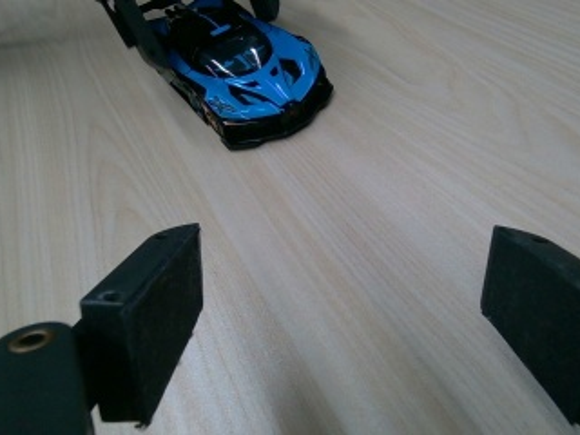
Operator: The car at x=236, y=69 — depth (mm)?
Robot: Approx. 202 mm
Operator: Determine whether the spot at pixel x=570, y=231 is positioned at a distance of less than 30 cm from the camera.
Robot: Yes
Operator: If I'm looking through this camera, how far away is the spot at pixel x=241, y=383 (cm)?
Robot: Approx. 12.8 cm
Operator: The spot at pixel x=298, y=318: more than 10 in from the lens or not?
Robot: No
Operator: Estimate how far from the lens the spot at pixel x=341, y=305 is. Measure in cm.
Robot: Approx. 13.8 cm
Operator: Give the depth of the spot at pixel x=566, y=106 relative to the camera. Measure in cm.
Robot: Approx. 17.5 cm
